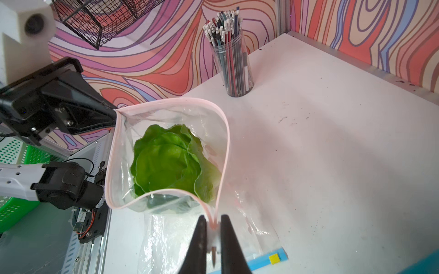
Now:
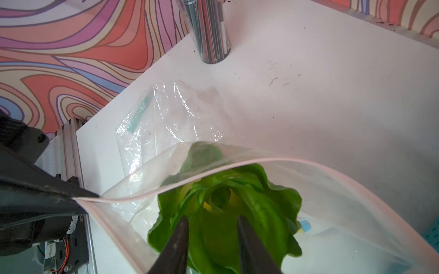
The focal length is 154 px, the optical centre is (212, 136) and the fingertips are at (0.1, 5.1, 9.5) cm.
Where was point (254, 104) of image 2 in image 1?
[261, 135]
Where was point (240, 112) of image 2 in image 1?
[248, 140]
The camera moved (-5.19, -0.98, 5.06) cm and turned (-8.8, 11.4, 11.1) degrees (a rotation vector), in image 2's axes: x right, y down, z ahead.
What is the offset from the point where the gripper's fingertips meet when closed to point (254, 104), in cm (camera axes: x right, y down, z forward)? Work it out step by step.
In image 1: (261, 135)
Lens distortion: small
Corrected for the turn = (261, 135) rotated by (8.8, -11.4, -11.1) degrees = (226, 105)
Shift in x = 226 - 254 = -28 px
Pixels from centre = 226 - 212 = 14 px
Depth = (focal length * move right - pixels from centre * move ahead) / shift = (154 * (-5.19) - 14 * 5.06) / (-28) = (-799.26 - 70.84) / (-28) = -870.1 / (-28) = 31.1 cm
Right of the camera: about 8.5 cm
Down from the camera: about -6.2 cm
Offset = (right, down, depth) - fingertips = (8.5, -6.2, 31.1) - (0.1, 5.1, 9.5) = (8.4, -11.3, 21.6) cm
Between the fingers? no
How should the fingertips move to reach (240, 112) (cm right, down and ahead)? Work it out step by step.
In image 1: (248, 140)
Lens distortion: small
Corrected for the turn = (248, 140) rotated by (8.8, -11.4, -11.1) degrees = (215, 113)
Shift in x = 215 - 240 = -25 px
Pixels from centre = 215 - 212 = 3 px
Depth = (focal length * move right - pixels from centre * move ahead) / shift = (154 * (-5.19) - 3 * 5.06) / (-25) = (-799.26 - 15.18) / (-25) = -814.44 / (-25) = 32.6 cm
Right of the camera: about 6.1 cm
Down from the camera: about -4.8 cm
Offset = (right, down, depth) - fingertips = (6.1, -4.8, 32.6) - (0.1, 5.1, 9.5) = (6.0, -9.9, 23.1) cm
Between the fingers? no
